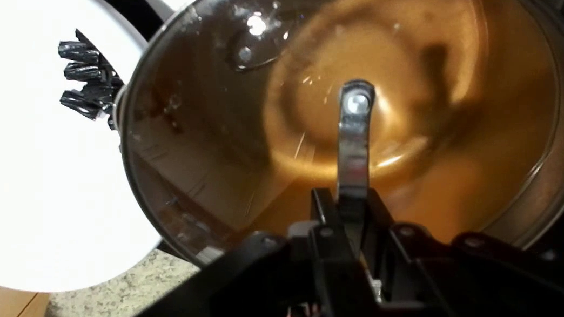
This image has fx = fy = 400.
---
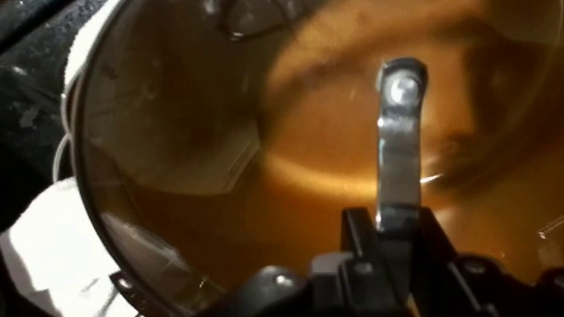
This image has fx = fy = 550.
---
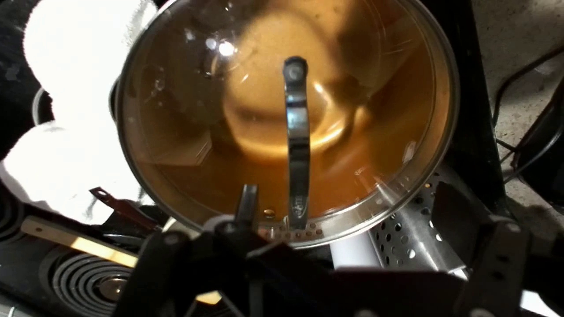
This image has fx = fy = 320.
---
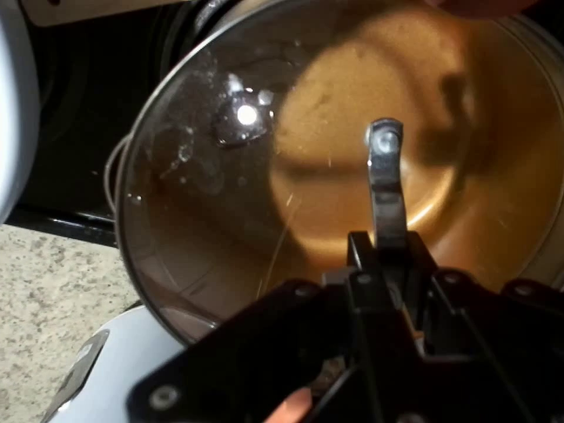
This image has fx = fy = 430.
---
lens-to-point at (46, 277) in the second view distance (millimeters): 385
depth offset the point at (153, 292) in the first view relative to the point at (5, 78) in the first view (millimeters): 212
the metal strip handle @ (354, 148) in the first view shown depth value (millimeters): 163
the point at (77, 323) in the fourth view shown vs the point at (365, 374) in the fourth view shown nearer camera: point at (365, 374) in the fourth view shown
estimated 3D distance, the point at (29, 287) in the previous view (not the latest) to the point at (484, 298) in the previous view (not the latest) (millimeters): 650
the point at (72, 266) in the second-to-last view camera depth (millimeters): 477
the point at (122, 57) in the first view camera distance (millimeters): 272
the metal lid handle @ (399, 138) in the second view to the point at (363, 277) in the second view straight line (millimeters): 52
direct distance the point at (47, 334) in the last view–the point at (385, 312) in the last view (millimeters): 497
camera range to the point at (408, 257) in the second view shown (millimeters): 153
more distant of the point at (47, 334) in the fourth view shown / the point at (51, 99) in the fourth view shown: point at (47, 334) in the fourth view shown
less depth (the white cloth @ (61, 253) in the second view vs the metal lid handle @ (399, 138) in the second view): metal lid handle
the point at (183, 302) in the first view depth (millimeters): 92
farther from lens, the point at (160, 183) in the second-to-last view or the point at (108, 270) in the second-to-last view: point at (108, 270) in the second-to-last view
